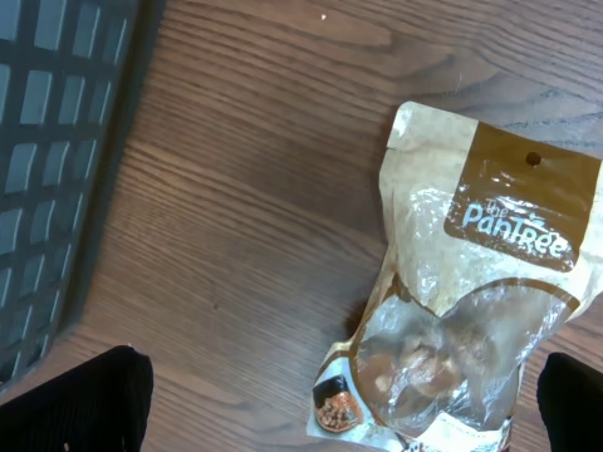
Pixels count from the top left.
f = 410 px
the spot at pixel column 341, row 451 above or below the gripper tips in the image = Below.
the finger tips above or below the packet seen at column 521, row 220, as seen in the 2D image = Below.
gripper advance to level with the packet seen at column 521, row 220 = 12.1 centimeters.
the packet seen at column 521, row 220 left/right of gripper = Right.
